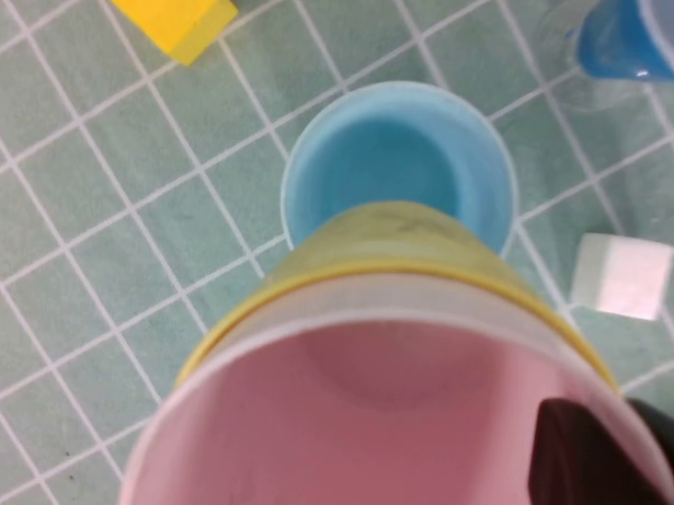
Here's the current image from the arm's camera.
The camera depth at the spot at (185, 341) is 338 millimetres.
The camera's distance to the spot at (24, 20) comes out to 323 millimetres.
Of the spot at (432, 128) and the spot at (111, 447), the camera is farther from the spot at (111, 447).
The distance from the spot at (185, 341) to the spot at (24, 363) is 86 millimetres.
